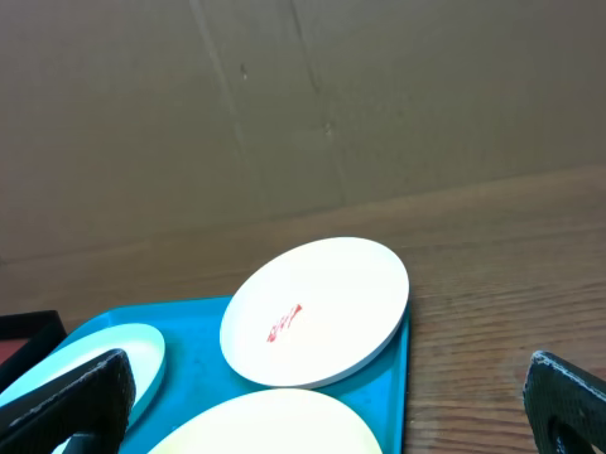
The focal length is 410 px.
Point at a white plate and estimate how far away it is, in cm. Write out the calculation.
Pixel: (314, 309)
Opposite edges: (226, 359), (404, 270)
Apparent span = sqrt((404 - 226)^2 + (359 - 270)^2) = 199 px
Physical span ≈ 18.0 cm
Distance from the camera = focal length * physical span / apparent span = 410 * 18.0 / 199 = 37.1 cm
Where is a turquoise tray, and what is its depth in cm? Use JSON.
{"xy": [200, 384], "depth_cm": 37.6}
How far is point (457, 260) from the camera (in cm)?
44.0
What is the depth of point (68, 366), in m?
0.446
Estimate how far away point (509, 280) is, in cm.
38.7
